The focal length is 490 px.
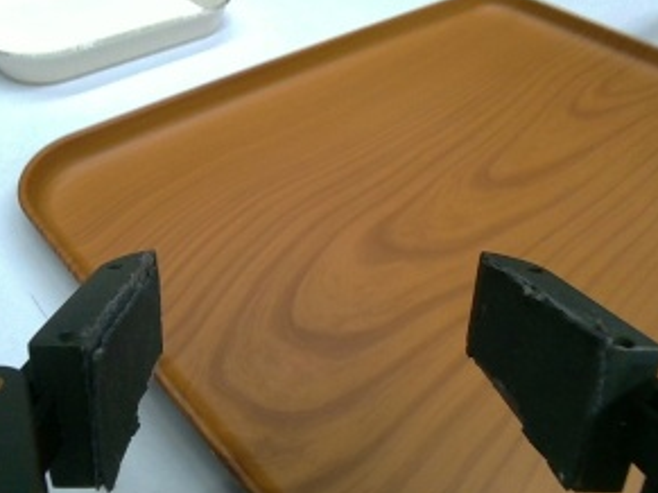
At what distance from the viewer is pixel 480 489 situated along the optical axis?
142 millimetres

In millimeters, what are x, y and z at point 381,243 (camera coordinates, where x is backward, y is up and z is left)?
(-202, 1, -20)

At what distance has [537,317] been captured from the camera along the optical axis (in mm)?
85

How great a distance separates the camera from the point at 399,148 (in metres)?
0.25

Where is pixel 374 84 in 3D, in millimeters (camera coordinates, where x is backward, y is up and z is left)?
(-288, 93, -25)

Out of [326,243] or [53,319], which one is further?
[326,243]

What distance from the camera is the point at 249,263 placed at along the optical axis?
0.602 ft

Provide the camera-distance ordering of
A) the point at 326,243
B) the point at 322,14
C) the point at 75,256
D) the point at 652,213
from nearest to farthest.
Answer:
the point at 75,256
the point at 326,243
the point at 652,213
the point at 322,14

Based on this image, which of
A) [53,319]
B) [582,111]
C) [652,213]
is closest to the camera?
[53,319]

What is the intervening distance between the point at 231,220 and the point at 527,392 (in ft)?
0.45

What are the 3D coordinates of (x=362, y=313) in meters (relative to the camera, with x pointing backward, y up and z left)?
(-0.177, -0.024, -0.011)

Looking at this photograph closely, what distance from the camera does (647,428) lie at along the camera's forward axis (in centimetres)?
7.1

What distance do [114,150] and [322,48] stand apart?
0.14 m

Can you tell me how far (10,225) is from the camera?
182 mm

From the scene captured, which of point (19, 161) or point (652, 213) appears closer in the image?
point (19, 161)

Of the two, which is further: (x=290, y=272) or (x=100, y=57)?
(x=100, y=57)

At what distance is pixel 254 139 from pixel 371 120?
6.5cm

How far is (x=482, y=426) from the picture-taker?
156 millimetres

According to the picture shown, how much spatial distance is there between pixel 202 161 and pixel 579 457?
18.5cm

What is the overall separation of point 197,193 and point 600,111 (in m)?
0.24

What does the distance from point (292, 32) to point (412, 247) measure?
199 mm

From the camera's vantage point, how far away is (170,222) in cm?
19.0

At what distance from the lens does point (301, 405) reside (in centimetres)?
14.9
